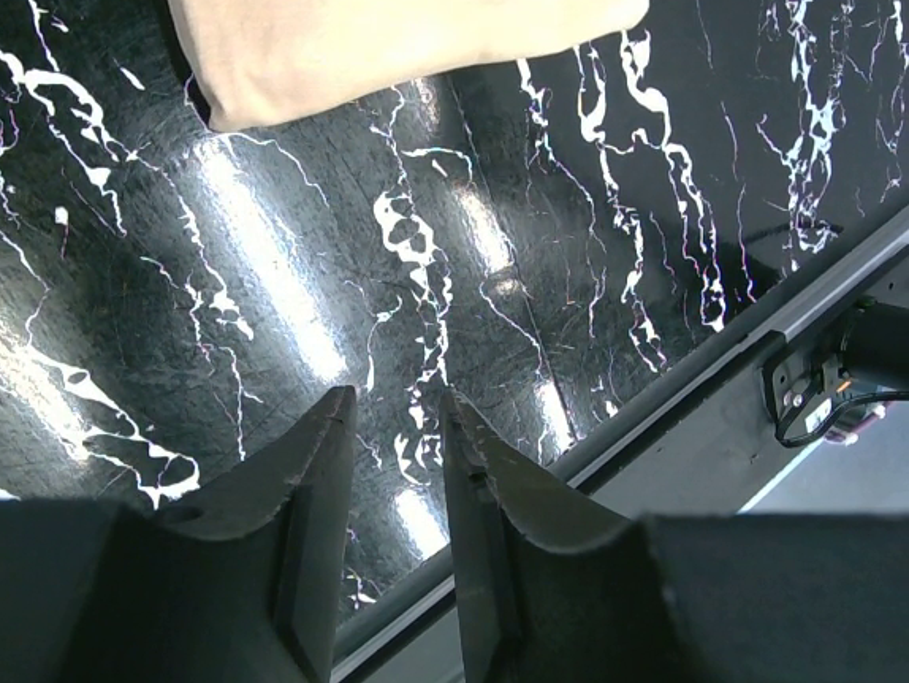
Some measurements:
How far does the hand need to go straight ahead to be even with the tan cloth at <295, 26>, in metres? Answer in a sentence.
Only counting the approach direction, the tan cloth at <295, 26> is forward of the fingertip plane by 0.157 metres.
